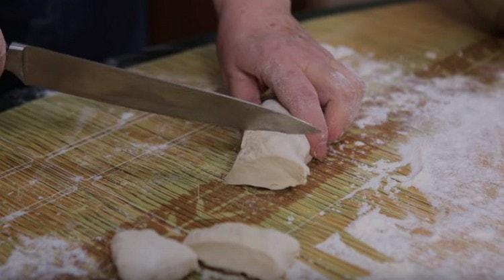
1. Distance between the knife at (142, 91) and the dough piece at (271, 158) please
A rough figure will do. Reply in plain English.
Around 95 mm, point to point.
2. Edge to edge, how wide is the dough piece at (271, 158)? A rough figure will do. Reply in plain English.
55 mm, roughly.
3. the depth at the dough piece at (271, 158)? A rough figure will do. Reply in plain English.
The depth is 550 mm.
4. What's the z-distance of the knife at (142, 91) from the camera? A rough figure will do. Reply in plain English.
Close to 570 mm.
